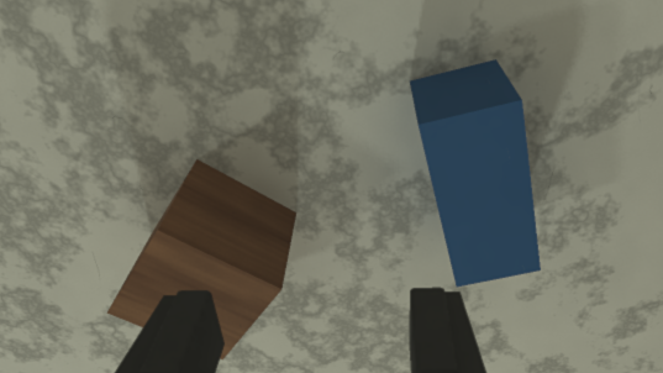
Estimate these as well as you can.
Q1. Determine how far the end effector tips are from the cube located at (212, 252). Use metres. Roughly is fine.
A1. 0.10 metres

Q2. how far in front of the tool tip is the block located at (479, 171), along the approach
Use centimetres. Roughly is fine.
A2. 8 centimetres

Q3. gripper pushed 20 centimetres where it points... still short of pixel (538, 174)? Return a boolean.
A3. false

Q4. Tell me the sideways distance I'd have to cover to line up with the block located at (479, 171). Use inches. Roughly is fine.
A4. 2 inches to the right

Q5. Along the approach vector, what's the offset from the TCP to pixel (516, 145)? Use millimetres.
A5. 85 millimetres

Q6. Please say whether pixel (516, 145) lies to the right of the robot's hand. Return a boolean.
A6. true

